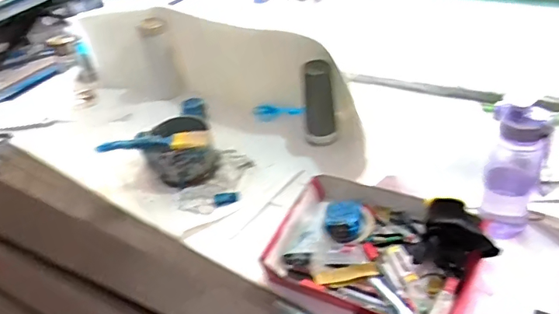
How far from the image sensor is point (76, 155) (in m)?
1.209

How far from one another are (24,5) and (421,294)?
201.7cm

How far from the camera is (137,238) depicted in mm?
900

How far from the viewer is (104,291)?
2.691ft

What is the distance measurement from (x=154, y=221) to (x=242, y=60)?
0.455 meters

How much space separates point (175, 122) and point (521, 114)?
67.3cm

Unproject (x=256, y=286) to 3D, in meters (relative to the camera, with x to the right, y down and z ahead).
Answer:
(-0.037, 0.206, 0.779)

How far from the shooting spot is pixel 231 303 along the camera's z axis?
77.1cm

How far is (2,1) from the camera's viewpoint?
1.985 metres

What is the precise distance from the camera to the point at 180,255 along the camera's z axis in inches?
33.71

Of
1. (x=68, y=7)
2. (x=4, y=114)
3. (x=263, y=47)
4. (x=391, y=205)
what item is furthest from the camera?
(x=68, y=7)

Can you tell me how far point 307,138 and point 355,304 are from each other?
0.467 metres

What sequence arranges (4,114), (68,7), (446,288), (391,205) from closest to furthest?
(446,288), (391,205), (4,114), (68,7)

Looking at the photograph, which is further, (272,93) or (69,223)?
(272,93)

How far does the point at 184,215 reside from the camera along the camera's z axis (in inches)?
37.62

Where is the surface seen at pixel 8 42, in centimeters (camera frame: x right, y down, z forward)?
(-127.7, -53.9, 229.8)

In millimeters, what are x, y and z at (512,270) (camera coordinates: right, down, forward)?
(361, 177, 758)

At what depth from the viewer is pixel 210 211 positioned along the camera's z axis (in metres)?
0.947

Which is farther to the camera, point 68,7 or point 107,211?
point 68,7

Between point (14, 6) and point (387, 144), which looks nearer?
point (387, 144)

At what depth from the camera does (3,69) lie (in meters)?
2.269

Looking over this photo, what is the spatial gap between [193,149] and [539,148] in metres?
0.628

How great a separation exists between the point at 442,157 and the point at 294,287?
820 millimetres
